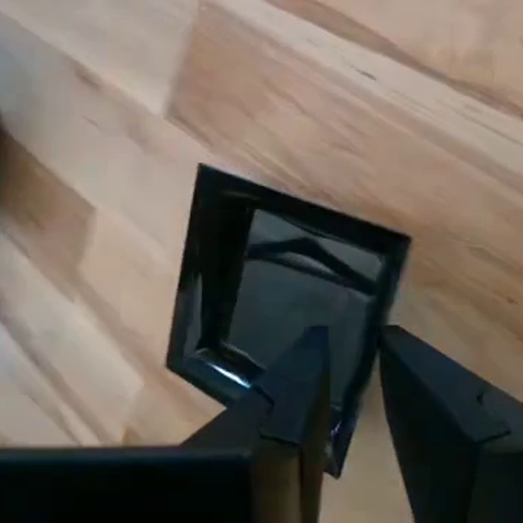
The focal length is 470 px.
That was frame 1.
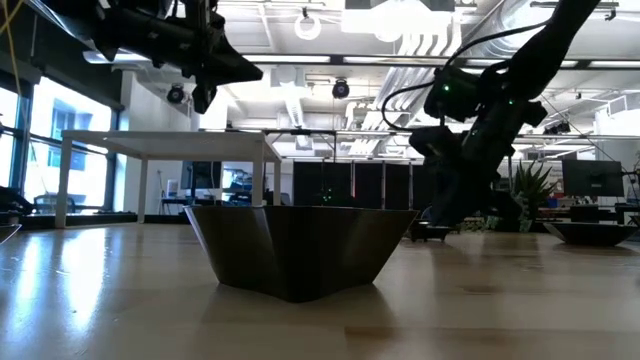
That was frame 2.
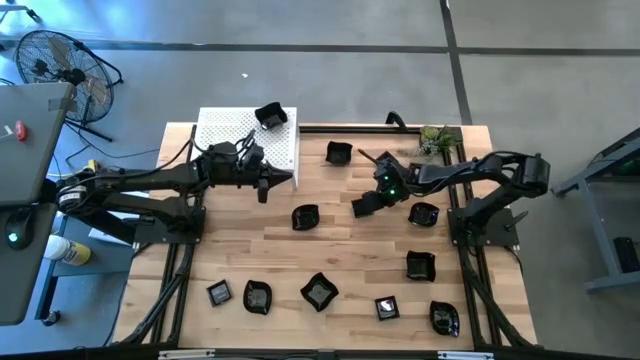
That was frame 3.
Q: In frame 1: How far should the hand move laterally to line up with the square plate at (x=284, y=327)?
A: Left: 0.8 inches
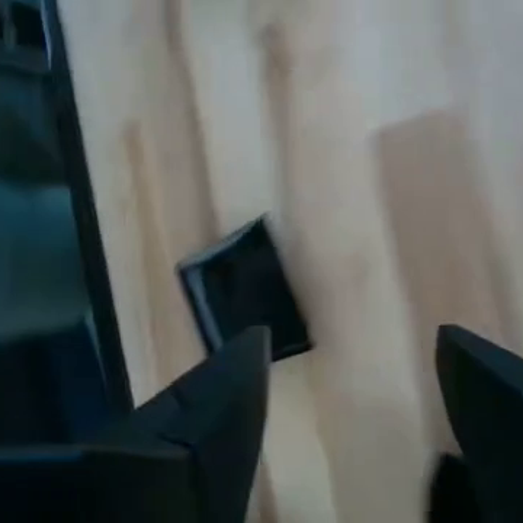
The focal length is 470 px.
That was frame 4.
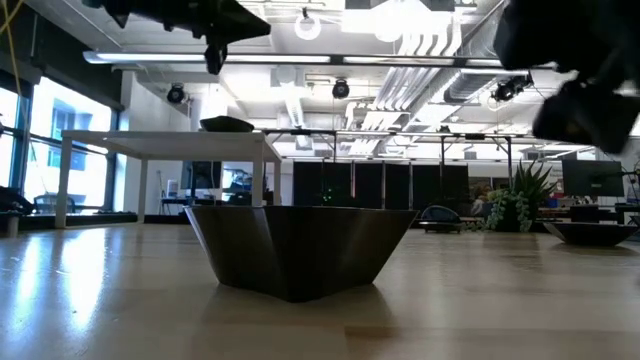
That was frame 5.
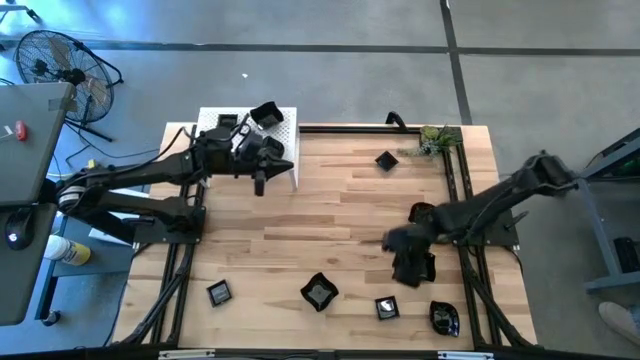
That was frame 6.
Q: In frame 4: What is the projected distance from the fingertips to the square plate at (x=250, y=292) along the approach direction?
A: About 4.4 inches
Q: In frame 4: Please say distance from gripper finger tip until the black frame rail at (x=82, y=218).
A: About 9.8 inches
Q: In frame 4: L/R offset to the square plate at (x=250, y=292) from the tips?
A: Left: 1.6 inches
